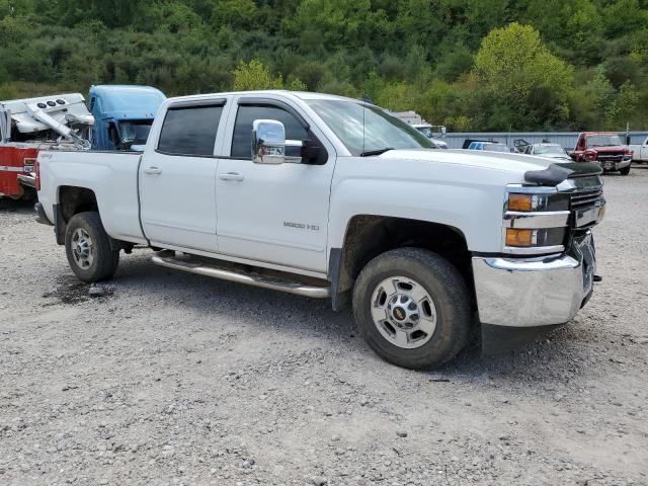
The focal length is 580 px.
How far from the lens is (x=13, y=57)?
6556cm

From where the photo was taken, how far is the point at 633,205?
13.8m

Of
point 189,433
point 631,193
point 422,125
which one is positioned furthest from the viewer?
point 422,125

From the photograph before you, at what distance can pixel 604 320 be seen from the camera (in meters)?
5.07

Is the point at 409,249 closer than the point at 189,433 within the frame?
No

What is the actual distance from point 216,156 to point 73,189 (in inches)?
94.8

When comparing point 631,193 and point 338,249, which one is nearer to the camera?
point 338,249

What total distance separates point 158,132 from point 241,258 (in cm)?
165

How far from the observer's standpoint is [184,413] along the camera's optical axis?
3.46 meters

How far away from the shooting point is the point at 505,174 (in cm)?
358

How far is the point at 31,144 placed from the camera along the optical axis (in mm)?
12469

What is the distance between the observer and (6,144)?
12.7 meters

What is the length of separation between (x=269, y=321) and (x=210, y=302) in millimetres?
895

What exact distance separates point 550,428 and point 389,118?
3.01 meters

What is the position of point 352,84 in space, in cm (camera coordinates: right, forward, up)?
(388, 7738, 2129)

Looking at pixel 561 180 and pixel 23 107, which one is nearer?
pixel 561 180

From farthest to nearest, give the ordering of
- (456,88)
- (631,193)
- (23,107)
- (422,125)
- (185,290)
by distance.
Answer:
(456,88), (422,125), (631,193), (23,107), (185,290)

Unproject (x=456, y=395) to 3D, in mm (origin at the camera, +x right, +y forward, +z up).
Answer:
(846, 3686, -975)

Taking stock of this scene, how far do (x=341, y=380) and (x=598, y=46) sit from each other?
279 ft

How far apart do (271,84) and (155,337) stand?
6175 centimetres

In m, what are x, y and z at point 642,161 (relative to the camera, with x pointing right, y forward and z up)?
(15.72, 28.44, 4.02)

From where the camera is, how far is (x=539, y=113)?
5347 cm

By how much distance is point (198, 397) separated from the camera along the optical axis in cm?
367
